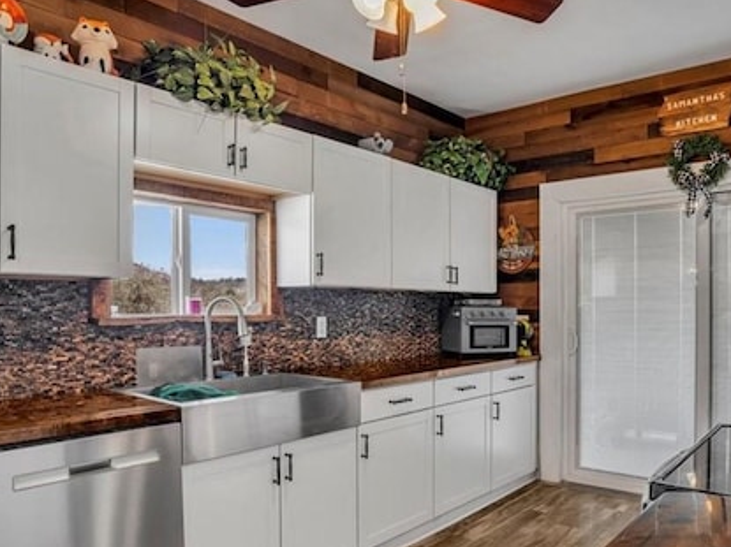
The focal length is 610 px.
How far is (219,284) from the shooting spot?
3112mm

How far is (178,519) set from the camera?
214cm

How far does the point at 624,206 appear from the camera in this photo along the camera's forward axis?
13.2 feet

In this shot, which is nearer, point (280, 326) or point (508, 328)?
point (280, 326)

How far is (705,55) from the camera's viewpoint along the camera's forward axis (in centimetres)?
356

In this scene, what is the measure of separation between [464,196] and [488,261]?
551mm

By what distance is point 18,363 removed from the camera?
2.35 m

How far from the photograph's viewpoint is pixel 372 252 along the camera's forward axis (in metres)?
3.45

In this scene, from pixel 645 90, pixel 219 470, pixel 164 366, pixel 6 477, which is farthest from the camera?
pixel 645 90

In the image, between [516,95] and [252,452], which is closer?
[252,452]

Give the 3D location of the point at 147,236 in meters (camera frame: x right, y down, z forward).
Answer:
(-1.00, -0.16, 2.85)

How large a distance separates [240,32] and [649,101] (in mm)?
2573

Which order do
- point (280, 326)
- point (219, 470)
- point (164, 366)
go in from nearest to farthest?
point (219, 470)
point (164, 366)
point (280, 326)

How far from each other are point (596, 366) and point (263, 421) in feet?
8.89

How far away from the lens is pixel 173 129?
2.56m

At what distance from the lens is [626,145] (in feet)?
13.1

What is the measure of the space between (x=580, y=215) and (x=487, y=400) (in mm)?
1519

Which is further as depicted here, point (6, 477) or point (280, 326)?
point (280, 326)

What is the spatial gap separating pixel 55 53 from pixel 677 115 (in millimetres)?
3399

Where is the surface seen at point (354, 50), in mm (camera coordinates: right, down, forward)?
(-54, -1273, 3567)

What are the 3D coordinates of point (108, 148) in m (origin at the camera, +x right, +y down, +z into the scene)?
(-0.96, -0.47, 2.37)

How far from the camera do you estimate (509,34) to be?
3.31 meters

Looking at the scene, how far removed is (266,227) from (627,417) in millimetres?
2747
